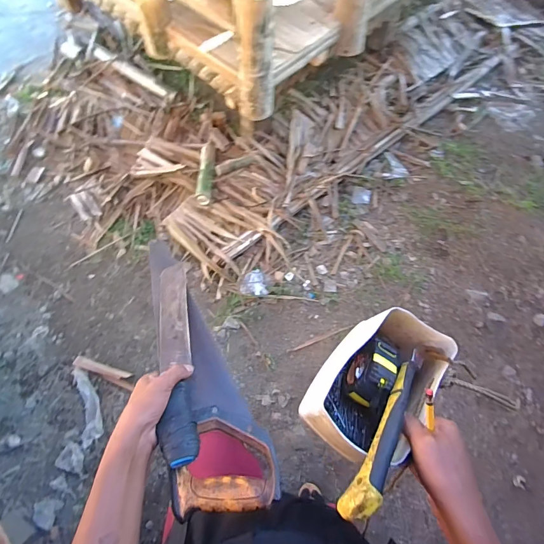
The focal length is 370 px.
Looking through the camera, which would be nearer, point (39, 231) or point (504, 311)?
point (504, 311)

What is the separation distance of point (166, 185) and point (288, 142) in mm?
660

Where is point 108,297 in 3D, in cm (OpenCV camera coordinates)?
(-73.1, 11.5, 164.3)

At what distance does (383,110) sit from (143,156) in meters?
1.32

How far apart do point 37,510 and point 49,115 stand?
72.26 inches

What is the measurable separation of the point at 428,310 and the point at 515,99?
5.331ft

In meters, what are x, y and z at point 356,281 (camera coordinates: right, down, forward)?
(0.384, 0.045, 1.675)

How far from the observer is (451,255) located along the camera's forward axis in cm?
174.0

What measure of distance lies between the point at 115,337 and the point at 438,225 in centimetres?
159.0

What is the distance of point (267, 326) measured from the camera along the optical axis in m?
1.58

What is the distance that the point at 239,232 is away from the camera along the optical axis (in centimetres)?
170.3

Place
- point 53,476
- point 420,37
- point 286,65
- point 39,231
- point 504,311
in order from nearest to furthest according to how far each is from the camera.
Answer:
point 286,65 → point 53,476 → point 504,311 → point 39,231 → point 420,37

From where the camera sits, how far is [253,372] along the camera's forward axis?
148.9cm

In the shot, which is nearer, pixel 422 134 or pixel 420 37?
pixel 422 134

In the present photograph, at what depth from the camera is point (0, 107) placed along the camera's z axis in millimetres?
2022

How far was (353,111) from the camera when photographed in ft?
6.71

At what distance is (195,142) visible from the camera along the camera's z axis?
2.00m

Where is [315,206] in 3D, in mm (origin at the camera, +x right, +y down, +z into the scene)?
(208, -311, 1756)

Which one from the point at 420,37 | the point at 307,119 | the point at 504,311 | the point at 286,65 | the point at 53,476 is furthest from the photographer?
the point at 420,37

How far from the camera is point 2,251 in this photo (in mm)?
1721

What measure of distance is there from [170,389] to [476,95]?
2557 mm

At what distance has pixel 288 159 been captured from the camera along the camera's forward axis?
1.86 meters

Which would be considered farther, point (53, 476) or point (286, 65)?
point (53, 476)
